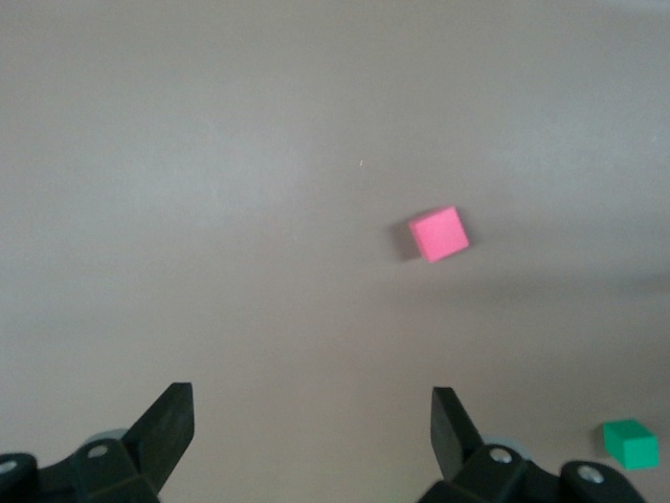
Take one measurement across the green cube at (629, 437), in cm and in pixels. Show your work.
Real size ≈ 7.2 cm
Endpoints: (628, 419), (633, 468)
Size in pixels = √((633 − 628)² + (468 − 419)²) = 49 px
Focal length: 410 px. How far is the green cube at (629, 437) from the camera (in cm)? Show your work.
Distance = focal length × real size ÷ size in pixels = 410 × 7.2 ÷ 49 = 60.2 cm
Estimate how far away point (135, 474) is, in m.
0.094
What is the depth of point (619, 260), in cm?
62.1
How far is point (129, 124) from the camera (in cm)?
61.6
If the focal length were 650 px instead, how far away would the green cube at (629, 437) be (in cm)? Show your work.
Distance = focal length × real size ÷ size in pixels = 650 × 7.2 ÷ 49 = 95.5 cm
